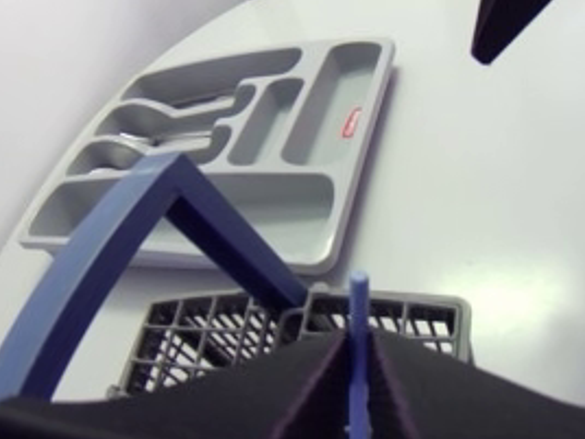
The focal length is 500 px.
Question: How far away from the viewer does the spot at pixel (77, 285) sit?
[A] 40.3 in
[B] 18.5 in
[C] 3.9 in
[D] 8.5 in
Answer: [C]

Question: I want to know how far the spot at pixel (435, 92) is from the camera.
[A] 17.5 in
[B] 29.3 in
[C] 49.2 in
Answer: [A]

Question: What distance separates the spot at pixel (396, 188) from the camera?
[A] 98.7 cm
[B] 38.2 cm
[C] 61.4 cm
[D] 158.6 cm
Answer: [B]

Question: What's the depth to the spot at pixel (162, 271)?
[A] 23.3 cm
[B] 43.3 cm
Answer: [B]

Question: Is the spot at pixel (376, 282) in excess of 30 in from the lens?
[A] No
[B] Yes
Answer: [A]

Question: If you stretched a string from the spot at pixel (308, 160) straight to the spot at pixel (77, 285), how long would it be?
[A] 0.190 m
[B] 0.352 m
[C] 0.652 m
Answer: [B]

